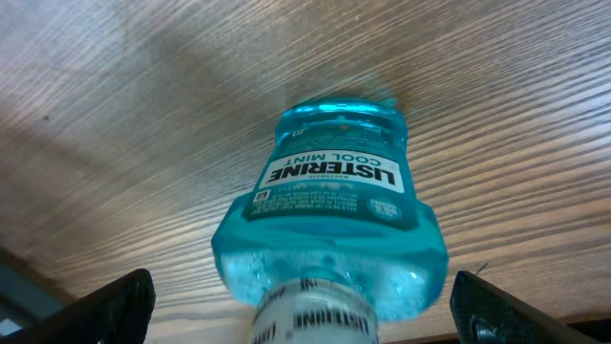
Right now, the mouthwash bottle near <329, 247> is 1.8 cm from the gripper tips.
